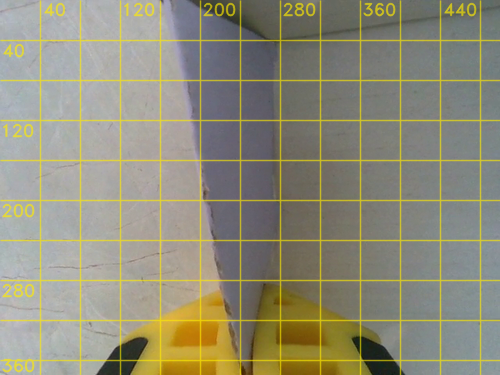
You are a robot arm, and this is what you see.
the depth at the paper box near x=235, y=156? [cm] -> About 6.6 cm
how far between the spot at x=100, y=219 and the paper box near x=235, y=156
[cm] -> About 6.0 cm
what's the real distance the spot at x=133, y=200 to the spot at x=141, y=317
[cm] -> About 3.8 cm
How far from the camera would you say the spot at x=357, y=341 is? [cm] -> About 6.2 cm
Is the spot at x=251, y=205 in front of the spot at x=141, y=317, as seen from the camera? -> Yes
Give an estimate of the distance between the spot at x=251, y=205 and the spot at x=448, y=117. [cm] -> About 6.8 cm
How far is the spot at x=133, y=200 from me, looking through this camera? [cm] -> About 10.0 cm
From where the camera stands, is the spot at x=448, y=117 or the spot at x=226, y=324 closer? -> The spot at x=226, y=324
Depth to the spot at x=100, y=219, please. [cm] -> About 10.2 cm
